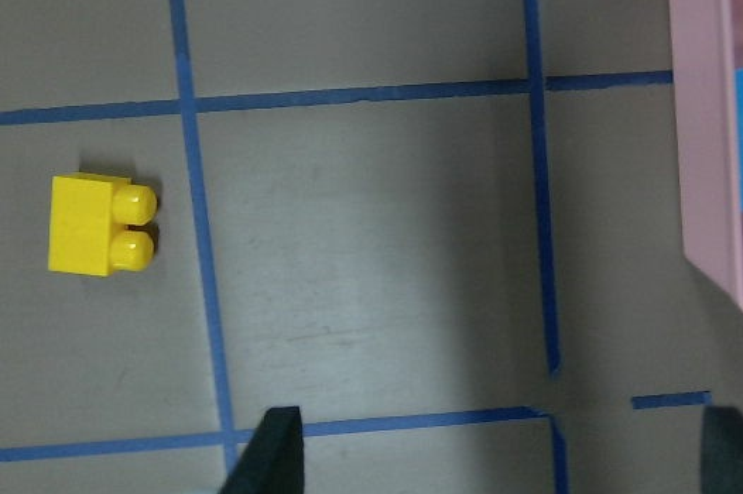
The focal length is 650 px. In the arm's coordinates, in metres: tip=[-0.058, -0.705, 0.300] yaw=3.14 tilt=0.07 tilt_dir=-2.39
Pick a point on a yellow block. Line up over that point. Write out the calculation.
Yellow block: at (95, 208)
Spot straight below the gripper: (454, 235)
Error right in the picture ≈ -0.233 m
Error up in the picture ≈ 0.029 m
Picture right, in the arm's axes = (cos(yaw), sin(yaw)) = (cos(3.14), sin(3.14)) = (-1.000, 0.002)
Picture up, in the arm's axes = (-sin(yaw), cos(yaw)) = (-0.002, -1.000)
Move = error right × picture right + error up × picture up = -0.233 × (-1.000, 0.002) + 0.029 × (-0.002, -1.000) = (0.233, -0.029) m
Goal = tip + move = (-0.058, -0.705) + (0.233, -0.029) = (0.175, -0.734) m
Distance to move = √(0.233² + (-0.029)²) = 0.235 m
Lined up already (within 0.02 m)? 0.235 ≥ 0.02, so no
